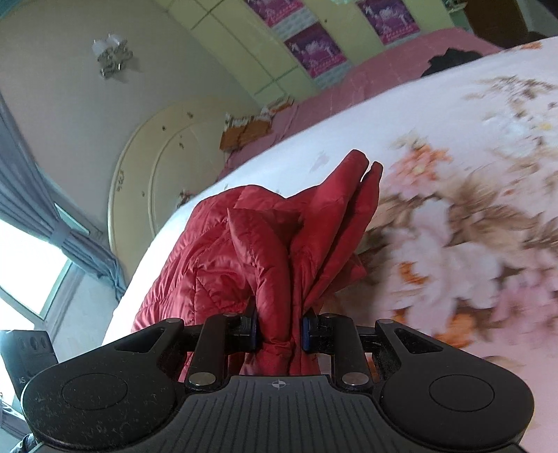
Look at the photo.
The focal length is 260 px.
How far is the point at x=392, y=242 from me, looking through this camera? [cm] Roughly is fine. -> 23 centimetres
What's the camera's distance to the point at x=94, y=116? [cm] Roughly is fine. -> 100 centimetres
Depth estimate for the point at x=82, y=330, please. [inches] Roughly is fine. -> 32 inches
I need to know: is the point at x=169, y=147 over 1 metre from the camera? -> yep
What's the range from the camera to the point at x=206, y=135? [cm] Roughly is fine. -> 153 centimetres
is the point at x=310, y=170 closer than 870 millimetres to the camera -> yep
